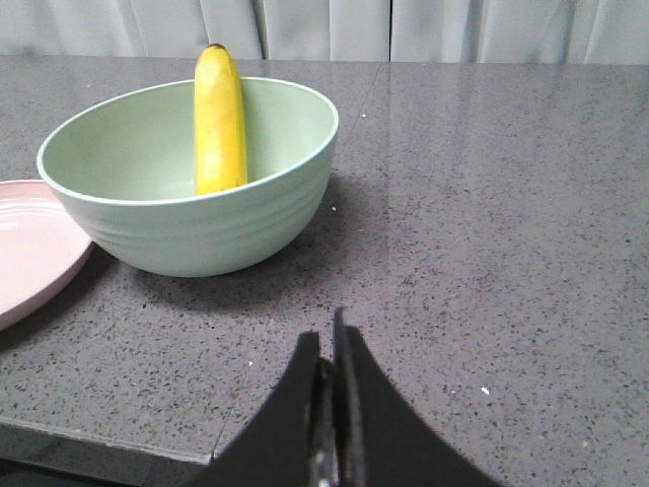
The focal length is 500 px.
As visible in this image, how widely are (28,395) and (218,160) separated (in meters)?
0.192

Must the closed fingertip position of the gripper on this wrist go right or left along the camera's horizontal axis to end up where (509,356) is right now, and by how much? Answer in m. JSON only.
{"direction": "right", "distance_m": 0.105}

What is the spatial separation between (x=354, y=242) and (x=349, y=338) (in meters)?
0.279

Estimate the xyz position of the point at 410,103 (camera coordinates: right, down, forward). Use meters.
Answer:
(0.107, -0.153, 0.600)

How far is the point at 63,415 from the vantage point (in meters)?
0.274

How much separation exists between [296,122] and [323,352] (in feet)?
1.079

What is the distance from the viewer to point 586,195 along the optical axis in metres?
0.420

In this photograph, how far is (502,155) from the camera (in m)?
0.485

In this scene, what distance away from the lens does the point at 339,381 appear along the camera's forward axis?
0.092m

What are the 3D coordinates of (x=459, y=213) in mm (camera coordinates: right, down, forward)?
(113, -15, 409)

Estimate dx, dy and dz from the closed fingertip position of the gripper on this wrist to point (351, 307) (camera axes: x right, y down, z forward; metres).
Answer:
(0.017, 0.018, 0.211)

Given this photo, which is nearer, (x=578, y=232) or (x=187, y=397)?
(x=187, y=397)

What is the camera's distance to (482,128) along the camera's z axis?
1.756 ft

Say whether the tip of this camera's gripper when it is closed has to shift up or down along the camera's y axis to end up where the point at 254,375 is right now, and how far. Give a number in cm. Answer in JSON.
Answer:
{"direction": "down", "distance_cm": 5.1}

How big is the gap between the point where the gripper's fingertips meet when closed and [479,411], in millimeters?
177

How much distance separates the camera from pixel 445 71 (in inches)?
26.86

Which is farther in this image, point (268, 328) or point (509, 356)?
point (268, 328)

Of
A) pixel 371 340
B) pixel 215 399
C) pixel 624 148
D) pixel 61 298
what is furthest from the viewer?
pixel 624 148

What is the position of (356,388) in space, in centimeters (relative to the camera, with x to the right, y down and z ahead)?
(0.6, 2.7, 8.6)

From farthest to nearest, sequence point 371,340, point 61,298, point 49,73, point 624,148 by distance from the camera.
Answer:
point 49,73, point 624,148, point 61,298, point 371,340

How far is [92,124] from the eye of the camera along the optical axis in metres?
0.379

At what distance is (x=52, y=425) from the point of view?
270mm

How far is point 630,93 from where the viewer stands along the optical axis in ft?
1.924

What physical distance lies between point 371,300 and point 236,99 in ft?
0.625

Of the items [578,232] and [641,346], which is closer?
[641,346]

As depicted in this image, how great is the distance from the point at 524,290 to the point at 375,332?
10.6 centimetres
